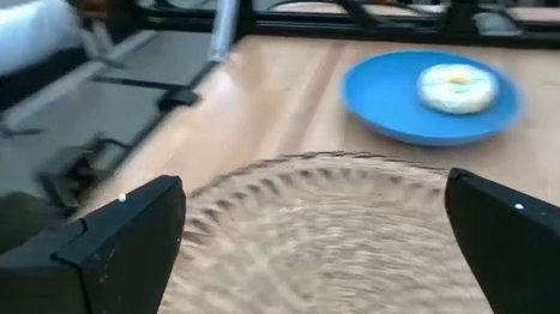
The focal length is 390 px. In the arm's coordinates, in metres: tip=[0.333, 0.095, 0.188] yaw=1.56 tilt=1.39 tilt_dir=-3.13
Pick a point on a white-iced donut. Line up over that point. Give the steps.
White-iced donut: pixel (458, 86)
Spot straight below the gripper: below the image
Error right in the image ≈ 0.174 m
Error up in the image ≈ 0.304 m
Image right, in the arm's axes = (cos(yaw), sin(yaw)) = (cos(1.56), sin(1.56)) = (0.011, 1.000)
Image up, in the arm's axes = (-sin(yaw), cos(yaw)) = (-1.000, 0.011)
Move = error right · image right + error up · image up = 0.174 · (0.011, 1.000) + 0.304 · (-1.000, 0.011) = (-0.302, 0.177) m
Goal = tip + move = (0.333, 0.095) + (-0.302, 0.177) = (0.031, 0.272) m
Distance to move = √((-0.302)² + 0.177²) = 0.350 m
Lined up before the move (within 0.02 m)? 0.350 ≥ 0.02, so no
